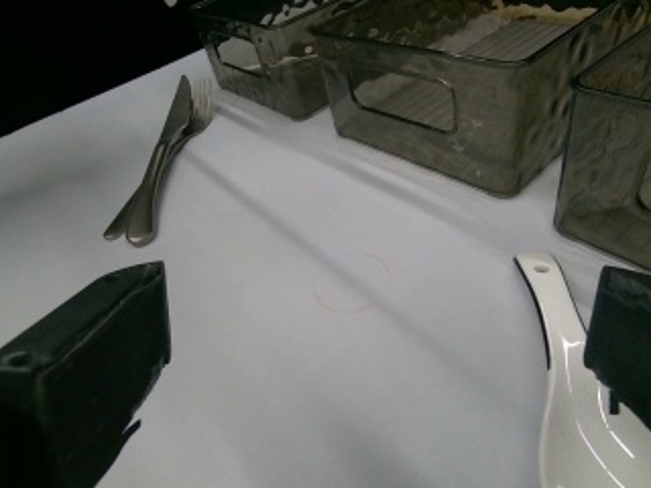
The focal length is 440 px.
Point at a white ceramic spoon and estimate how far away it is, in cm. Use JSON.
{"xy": [599, 452], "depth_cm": 14.5}
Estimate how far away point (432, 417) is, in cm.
16.6
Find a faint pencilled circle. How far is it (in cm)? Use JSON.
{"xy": [350, 281], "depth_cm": 22.5}
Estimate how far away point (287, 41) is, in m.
0.324
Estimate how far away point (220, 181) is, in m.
0.325
